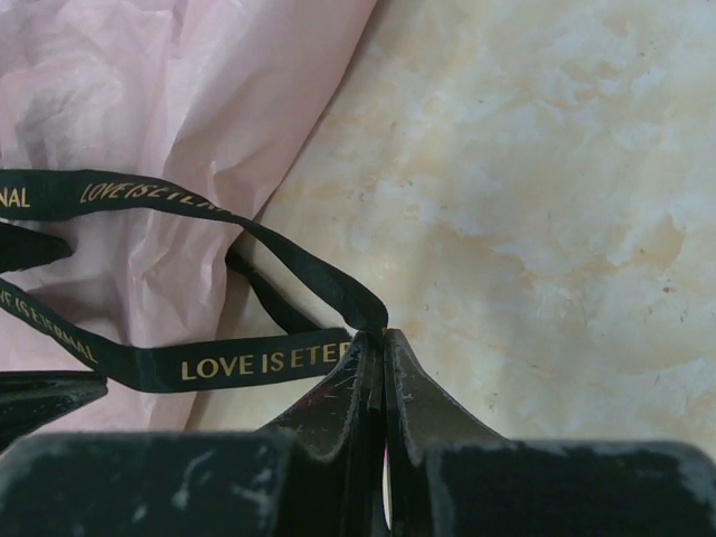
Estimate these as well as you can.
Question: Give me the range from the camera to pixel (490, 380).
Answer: ~20.7 centimeters

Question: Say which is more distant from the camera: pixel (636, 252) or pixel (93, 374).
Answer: pixel (93, 374)

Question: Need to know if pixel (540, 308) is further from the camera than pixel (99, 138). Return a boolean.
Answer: false

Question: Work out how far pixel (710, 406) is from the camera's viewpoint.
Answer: ~16.3 centimeters

